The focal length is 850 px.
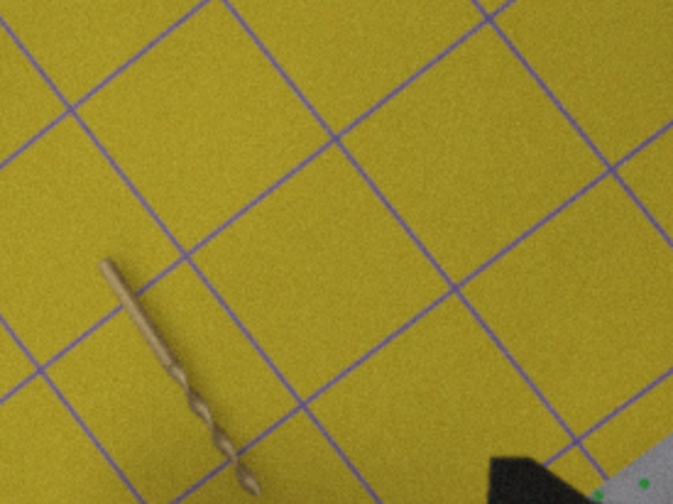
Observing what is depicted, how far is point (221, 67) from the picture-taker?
0.530 feet

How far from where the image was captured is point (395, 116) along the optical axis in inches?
6.55

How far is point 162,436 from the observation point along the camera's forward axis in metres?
0.16

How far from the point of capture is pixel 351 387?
16.7cm

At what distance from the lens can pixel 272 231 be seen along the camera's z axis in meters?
0.16

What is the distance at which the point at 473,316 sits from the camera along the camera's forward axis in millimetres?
169

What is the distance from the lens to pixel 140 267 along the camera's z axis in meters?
0.16

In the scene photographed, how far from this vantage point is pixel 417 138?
0.548ft

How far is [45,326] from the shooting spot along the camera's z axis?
0.520 feet

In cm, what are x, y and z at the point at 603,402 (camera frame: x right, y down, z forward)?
(4.8, 2.8, 17.3)
